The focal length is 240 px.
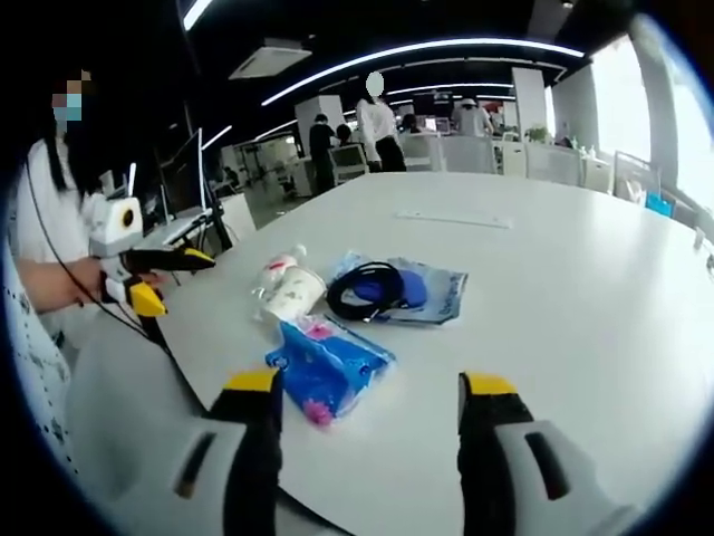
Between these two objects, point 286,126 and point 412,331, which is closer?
point 412,331

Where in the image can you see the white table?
(580, 278)

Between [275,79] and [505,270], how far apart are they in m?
5.234

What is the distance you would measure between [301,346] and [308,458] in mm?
128

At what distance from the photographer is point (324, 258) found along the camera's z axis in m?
0.476

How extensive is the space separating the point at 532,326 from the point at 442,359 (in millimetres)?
128

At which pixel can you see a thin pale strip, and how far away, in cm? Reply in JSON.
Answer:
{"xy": [454, 220], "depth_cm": 52.1}

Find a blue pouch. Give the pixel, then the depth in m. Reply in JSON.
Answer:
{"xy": [435, 294], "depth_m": 0.312}

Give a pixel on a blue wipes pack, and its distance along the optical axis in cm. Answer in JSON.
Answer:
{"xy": [326, 370], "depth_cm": 22.6}

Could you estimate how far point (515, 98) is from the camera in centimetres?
324.5

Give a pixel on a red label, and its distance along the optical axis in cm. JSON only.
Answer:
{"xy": [277, 265], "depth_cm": 36.7}

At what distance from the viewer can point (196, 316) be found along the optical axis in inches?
14.91

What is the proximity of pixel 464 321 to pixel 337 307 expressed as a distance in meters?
0.168

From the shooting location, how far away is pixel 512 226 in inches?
17.94

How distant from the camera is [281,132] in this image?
4.901 metres

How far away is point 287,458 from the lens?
16.1 centimetres

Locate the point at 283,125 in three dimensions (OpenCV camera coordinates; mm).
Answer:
(-2120, -3732, 4869)

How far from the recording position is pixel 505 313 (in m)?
0.265

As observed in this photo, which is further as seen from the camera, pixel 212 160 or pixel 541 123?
pixel 212 160

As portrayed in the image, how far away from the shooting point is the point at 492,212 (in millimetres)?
533

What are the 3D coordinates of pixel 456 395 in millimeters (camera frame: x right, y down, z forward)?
(88, 122, 194)

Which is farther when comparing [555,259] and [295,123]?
[295,123]

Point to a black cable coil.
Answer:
(368, 293)
